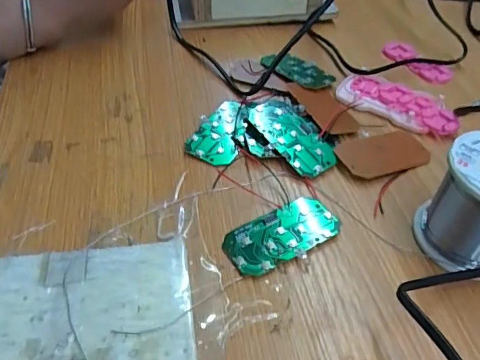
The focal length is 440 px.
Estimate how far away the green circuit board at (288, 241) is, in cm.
27.9
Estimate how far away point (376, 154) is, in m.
0.336
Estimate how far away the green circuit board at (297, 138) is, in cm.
33.8
